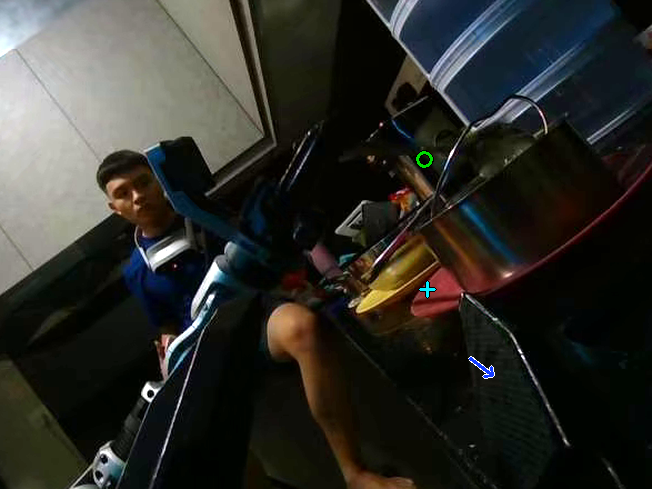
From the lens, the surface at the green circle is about 95.3 cm away.
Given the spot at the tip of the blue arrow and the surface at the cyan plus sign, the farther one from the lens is the surface at the cyan plus sign.
